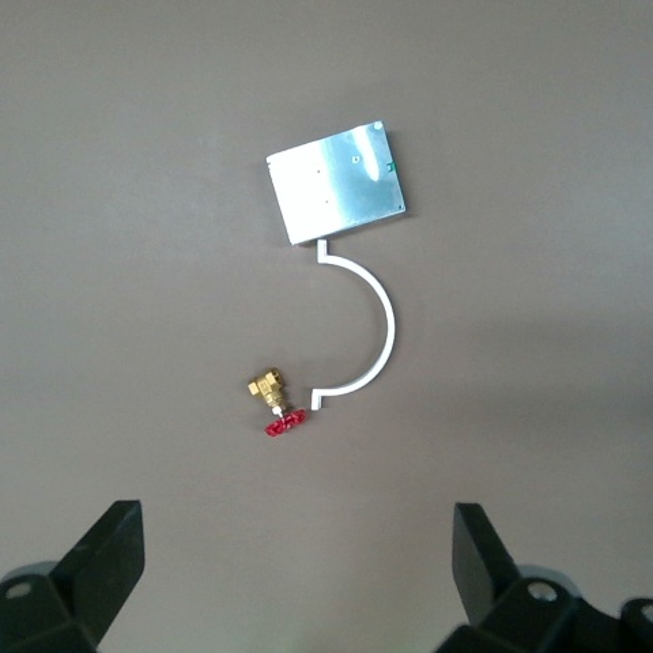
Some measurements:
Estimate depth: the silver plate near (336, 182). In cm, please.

approximately 56.9cm

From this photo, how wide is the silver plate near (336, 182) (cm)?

approximately 12.9cm

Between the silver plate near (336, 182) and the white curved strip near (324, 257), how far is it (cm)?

approximately 8.3cm

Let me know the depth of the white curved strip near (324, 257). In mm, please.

approximately 599mm

